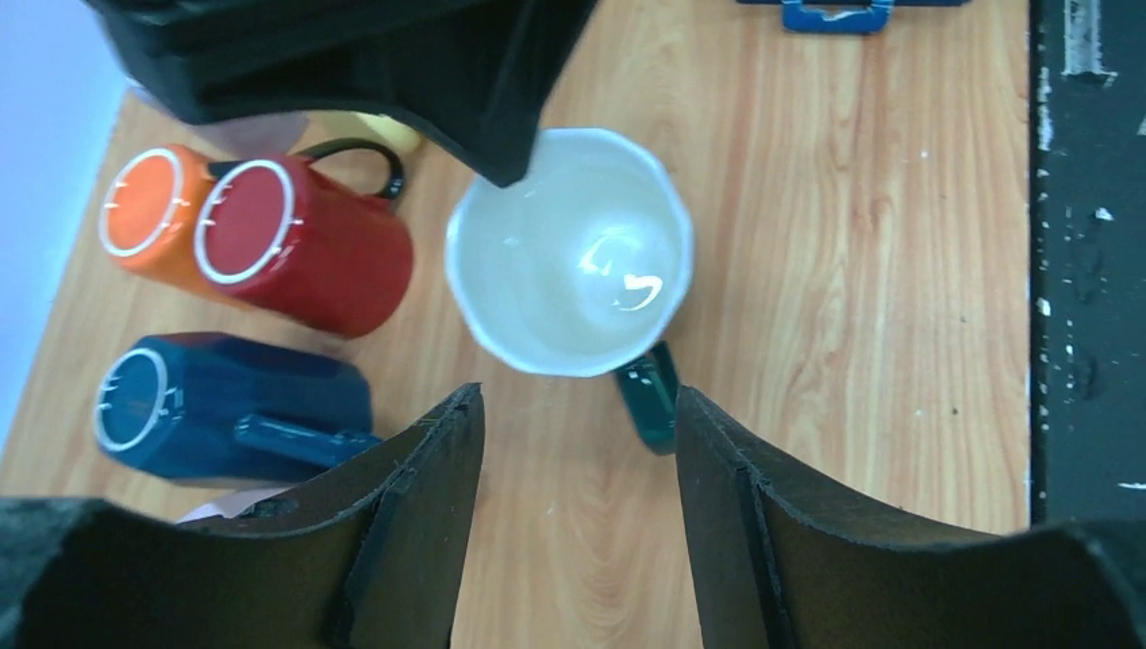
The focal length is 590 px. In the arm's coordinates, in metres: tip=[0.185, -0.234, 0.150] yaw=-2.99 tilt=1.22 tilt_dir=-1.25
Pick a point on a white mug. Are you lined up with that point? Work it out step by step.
White mug: at (570, 242)
Going straight down, the gripper lands at: (703, 447)
Gap right in the image ≈ -0.027 m
Gap up in the image ≈ 0.070 m
Image right, in the arm's axes = (cos(yaw), sin(yaw)) = (cos(-2.99), sin(-2.99)) = (-0.989, -0.151)
Image up, in the arm's axes = (-sin(yaw), cos(yaw)) = (0.151, -0.989)
Move = gap right × image right + gap up × image up = -0.027 × (-0.989, -0.151) + 0.070 × (0.151, -0.989) = (0.037, -0.065) m
Target = tip + move = (0.185, -0.234) + (0.037, -0.065) = (0.222, -0.299) m
Length of the move = √(0.037² + (-0.065)²) = 0.075 m
Lined up (within 0.02 m)? 0.075 ≥ 0.02, so no
